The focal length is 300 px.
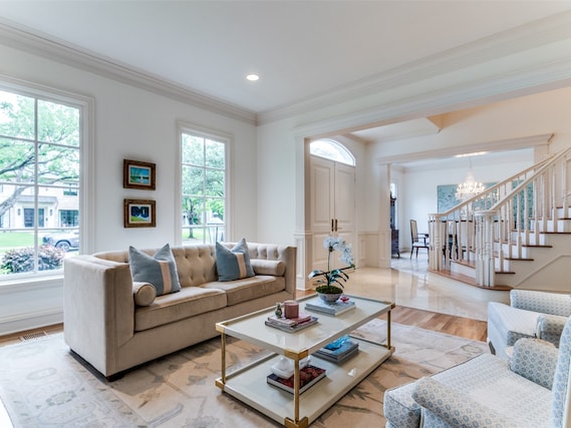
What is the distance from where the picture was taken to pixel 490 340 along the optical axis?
2476 millimetres

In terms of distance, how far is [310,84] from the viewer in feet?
13.3

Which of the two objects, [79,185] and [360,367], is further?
[79,185]

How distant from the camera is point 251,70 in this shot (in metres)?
3.66

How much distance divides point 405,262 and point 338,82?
5.32 m

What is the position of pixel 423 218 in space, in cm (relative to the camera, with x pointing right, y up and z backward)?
(447, -13, -980)

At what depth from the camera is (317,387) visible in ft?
6.29

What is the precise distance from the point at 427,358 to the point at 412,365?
21 cm

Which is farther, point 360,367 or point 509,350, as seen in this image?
point 360,367

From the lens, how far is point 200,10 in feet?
8.47

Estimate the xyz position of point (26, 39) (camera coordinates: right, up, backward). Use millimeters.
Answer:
(-2521, 1700, -2905)

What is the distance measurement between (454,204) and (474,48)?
6.74m

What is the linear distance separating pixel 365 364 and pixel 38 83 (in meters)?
4.01

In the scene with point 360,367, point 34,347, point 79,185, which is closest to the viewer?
point 360,367

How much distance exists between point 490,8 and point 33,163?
178 inches

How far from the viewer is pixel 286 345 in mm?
1697

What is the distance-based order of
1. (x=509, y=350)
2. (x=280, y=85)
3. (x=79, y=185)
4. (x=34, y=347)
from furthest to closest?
(x=280, y=85) → (x=79, y=185) → (x=34, y=347) → (x=509, y=350)

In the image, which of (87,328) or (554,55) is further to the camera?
(554,55)

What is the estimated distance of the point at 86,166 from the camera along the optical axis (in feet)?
11.0

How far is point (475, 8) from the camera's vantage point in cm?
256

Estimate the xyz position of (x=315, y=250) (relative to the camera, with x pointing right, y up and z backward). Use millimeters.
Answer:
(560, -675, -5648)

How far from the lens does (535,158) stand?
5.04m

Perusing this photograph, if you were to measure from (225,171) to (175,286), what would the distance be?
8.47ft
